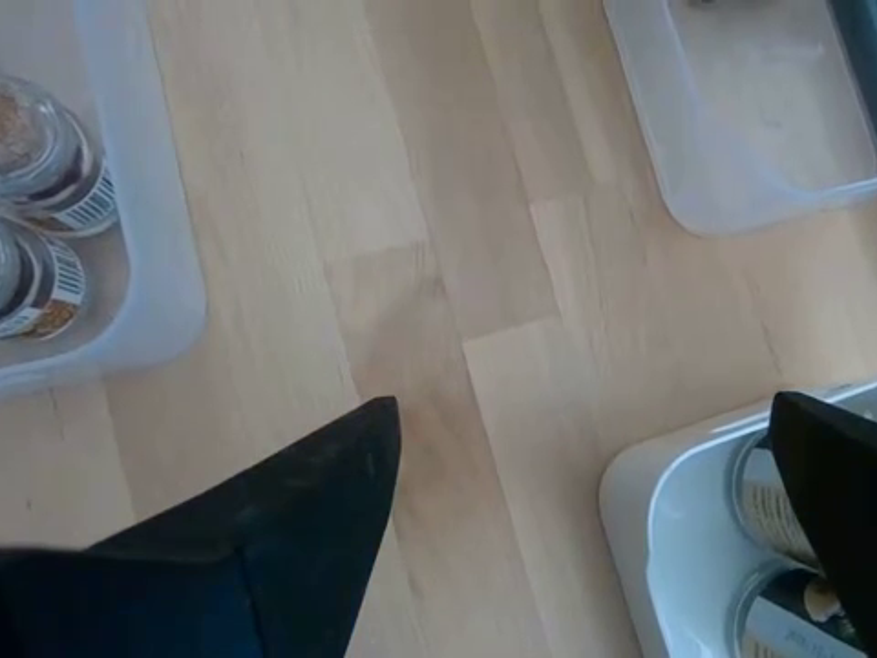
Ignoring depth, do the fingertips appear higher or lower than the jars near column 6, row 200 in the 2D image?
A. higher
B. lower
B

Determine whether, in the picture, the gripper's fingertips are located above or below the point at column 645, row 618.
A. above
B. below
A

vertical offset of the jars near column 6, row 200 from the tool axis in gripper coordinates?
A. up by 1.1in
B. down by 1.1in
A

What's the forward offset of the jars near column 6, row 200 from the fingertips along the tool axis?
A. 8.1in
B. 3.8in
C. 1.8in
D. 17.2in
B

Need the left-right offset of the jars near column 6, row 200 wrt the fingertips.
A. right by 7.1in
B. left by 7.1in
B

